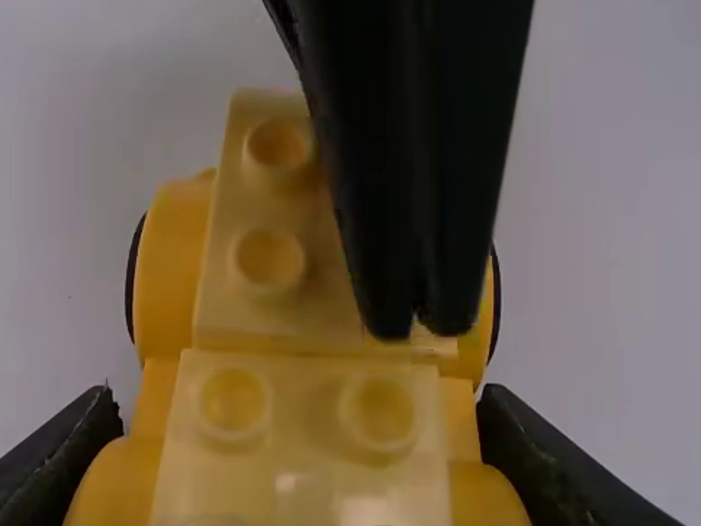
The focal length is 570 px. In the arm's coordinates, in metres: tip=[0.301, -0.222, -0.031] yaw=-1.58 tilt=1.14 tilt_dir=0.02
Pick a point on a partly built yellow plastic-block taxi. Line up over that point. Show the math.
Partly built yellow plastic-block taxi: at (308, 500)
Where the gripper would land: (286, 420)
Gap right in the image ≈ 0.004 m
Gap up in the image ≈ -0.018 m
Image right, in the arm's axes = (cos(yaw), sin(yaw)) = (cos(-1.58), sin(-1.58)) = (-0.009, -1.000)
Image up, in the arm's axes = (-sin(yaw), cos(yaw)) = (1.000, -0.009)
Move = gap right · image right + gap up · image up = 0.004 · (-0.009, -1.000) + (-0.018) · (1.000, -0.009) = (-0.018, -0.004) m
Goal = tip + move = (0.301, -0.222) + (-0.018, -0.004) = (0.283, -0.226) m
Length of the move = √((-0.018)² + (-0.004)²) = 0.018 m
Already lined up (within 0.02 m)? 0.018 < 0.02, so yes
